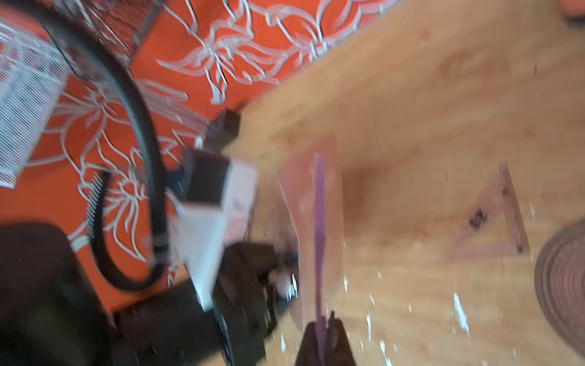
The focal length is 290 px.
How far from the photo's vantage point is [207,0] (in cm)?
54.8

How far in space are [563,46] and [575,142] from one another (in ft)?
0.31

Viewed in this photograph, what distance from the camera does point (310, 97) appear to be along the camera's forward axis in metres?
0.56

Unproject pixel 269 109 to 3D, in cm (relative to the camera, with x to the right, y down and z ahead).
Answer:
(-4.9, -16.2, 67.4)

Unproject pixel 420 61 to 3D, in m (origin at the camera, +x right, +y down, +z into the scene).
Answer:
(0.175, -0.154, 0.366)

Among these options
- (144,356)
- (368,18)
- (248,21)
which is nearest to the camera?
(144,356)

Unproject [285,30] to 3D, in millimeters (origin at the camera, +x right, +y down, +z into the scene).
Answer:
(-11, -287, 573)

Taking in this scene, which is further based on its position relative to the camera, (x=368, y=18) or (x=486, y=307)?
(x=368, y=18)

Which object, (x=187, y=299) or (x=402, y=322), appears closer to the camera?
(x=187, y=299)

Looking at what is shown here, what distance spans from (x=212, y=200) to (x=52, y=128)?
2.443 feet

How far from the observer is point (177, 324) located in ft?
0.66

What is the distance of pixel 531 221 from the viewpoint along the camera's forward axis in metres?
0.22

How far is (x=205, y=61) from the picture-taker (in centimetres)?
70.2

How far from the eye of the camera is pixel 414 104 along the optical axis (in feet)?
1.16

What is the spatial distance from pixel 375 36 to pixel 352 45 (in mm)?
52

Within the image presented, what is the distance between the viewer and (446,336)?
25.1 cm

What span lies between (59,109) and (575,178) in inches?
37.72

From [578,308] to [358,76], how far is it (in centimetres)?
38.2

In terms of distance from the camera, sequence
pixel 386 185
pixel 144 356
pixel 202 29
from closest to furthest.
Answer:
pixel 144 356, pixel 386 185, pixel 202 29

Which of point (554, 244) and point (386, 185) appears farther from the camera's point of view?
point (386, 185)

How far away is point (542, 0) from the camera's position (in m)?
0.26

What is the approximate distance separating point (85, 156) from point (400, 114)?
0.76m

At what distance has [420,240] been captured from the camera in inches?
11.69
